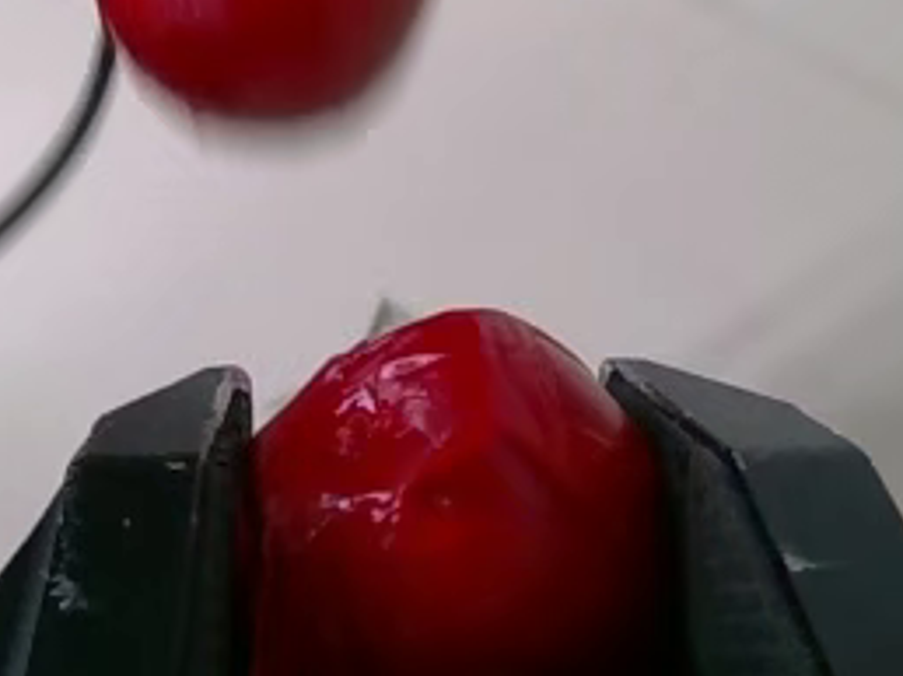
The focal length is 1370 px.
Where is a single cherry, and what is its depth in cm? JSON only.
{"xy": [446, 569], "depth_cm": 7.8}
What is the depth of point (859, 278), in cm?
33.8
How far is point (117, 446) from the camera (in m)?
0.081
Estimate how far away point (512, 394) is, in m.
0.083
